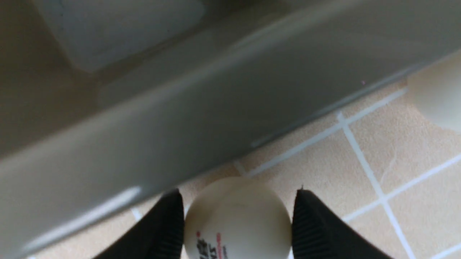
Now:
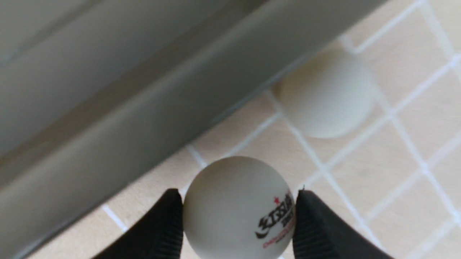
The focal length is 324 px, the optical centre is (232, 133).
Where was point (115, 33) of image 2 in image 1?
out of view
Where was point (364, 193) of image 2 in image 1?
out of view
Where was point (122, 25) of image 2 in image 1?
out of view
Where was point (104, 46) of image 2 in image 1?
out of view
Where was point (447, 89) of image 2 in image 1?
out of view
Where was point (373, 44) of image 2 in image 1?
out of view
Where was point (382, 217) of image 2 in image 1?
out of view
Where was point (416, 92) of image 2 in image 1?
out of view
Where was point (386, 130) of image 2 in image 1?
out of view
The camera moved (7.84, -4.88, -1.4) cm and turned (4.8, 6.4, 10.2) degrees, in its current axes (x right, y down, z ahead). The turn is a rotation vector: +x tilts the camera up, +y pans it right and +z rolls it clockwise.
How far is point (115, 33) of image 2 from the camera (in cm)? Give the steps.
Match in image 1: out of view, so can't triangulate
Depth by eye ~ 14.6 cm
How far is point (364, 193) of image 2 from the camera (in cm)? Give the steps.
Match in image 1: out of view, so can't triangulate
Depth by eye ~ 18.3 cm
